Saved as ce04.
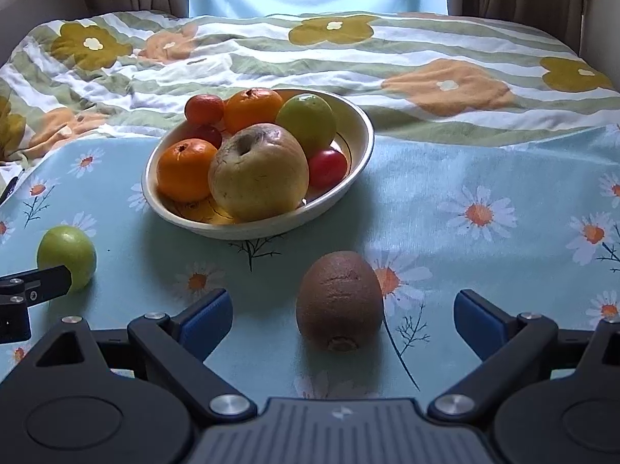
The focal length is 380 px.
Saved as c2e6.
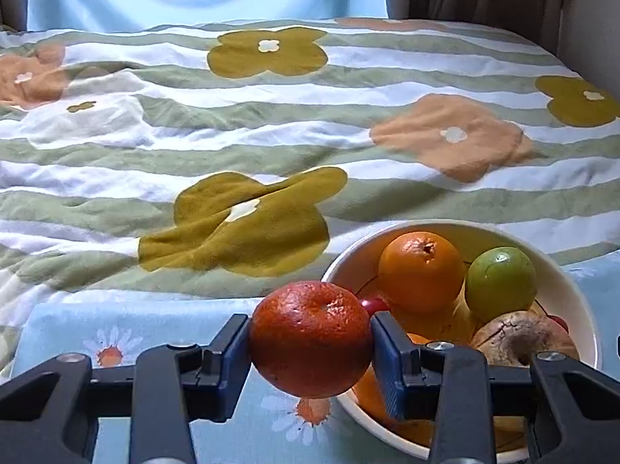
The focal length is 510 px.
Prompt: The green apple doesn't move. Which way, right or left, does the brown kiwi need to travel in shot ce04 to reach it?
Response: left

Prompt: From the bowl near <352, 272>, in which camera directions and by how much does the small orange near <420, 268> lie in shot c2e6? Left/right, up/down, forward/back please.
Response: right 4.3 cm; up 0.5 cm; back 2.7 cm

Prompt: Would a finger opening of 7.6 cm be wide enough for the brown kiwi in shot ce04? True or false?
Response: true

